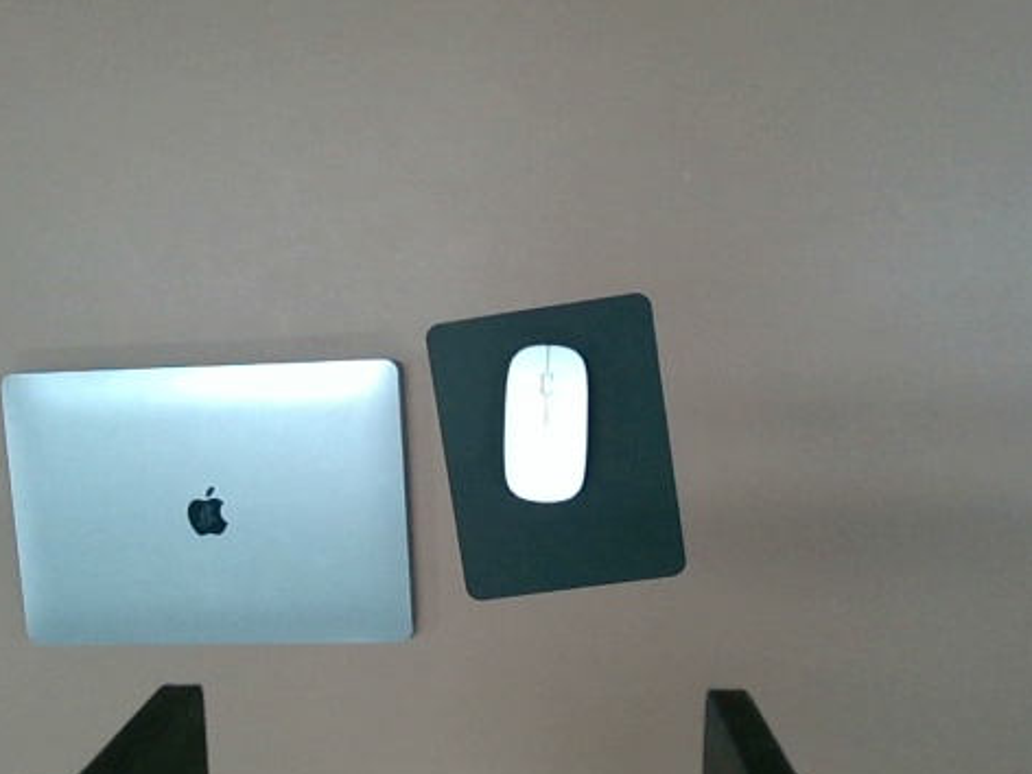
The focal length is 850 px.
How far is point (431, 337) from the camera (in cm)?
61.5
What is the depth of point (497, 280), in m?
0.609
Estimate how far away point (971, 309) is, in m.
0.593
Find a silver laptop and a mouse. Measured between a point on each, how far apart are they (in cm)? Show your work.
Silver laptop: pixel (202, 501), depth ≈ 62.8 cm
Mouse: pixel (547, 379), depth ≈ 59.7 cm
Difference in the image plane ≈ 27.0 cm
Depth difference = 62.8 - 59.7 = 3.1 cm
Total distance = sqrt(difference in the image plane^2 + depth difference^2) = sqrt(27.0^2 + 3.1^2) = 27.2 cm
